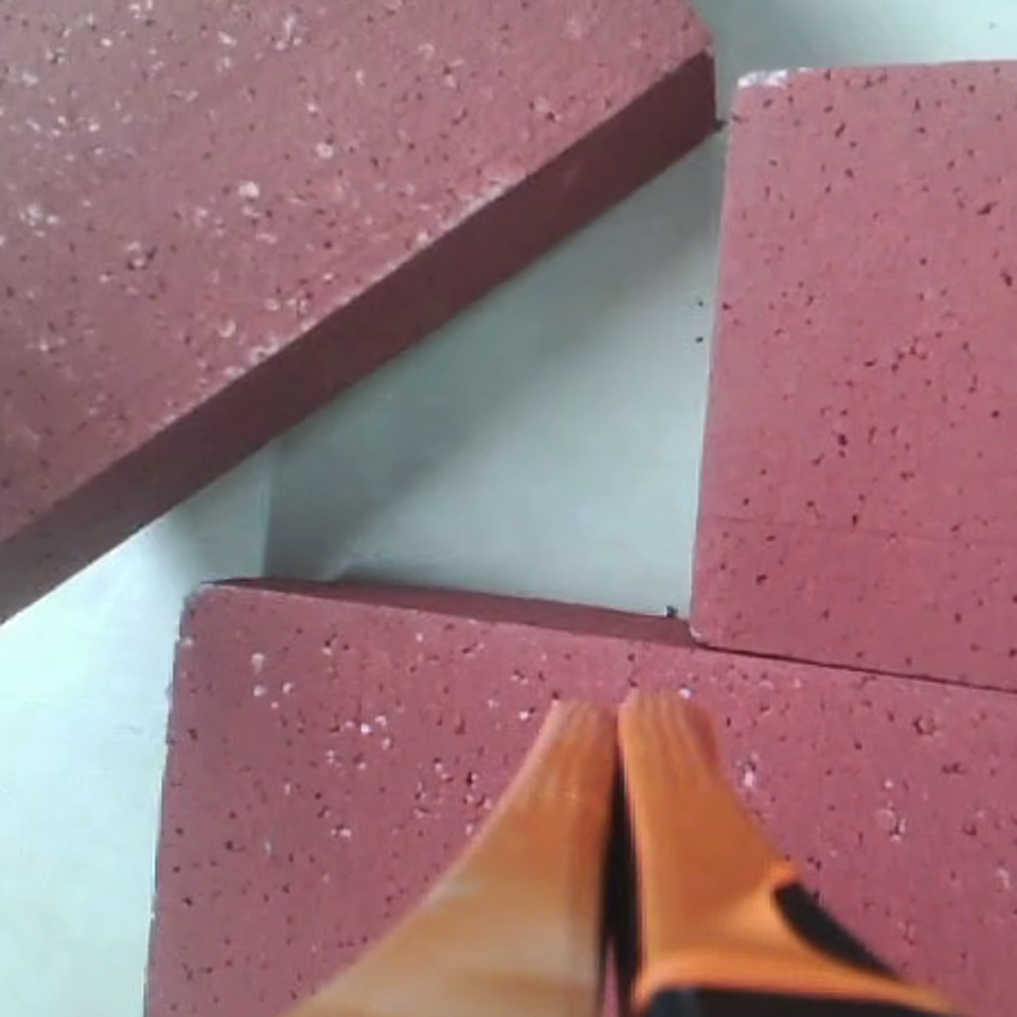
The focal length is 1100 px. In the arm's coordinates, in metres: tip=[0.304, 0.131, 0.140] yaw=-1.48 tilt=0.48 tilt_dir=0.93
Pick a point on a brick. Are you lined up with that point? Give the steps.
Brick: pixel (194, 209)
Going straight down, the gripper lands at: (804, 630)
Offset right in the picture ≈ -0.129 m
Offset up in the picture ≈ 0.084 m
Picture right, in the arm's axes = (cos(yaw), sin(yaw)) = (cos(-1.48), sin(-1.48)) = (0.091, -0.996)
Picture up, in the arm's axes = (-sin(yaw), cos(yaw)) = (0.996, 0.091)
Move = offset right × picture right + offset up × picture up = -0.129 × (0.091, -0.996) + 0.084 × (0.996, 0.091) = (0.072, 0.136) m
Target = tip + move = (0.304, 0.131) + (0.072, 0.136) = (0.376, 0.267) m
Length of the move = √(0.072² + 0.136²) = 0.154 m
Lined up (within 0.02 m)? 0.154 ≥ 0.02, so no
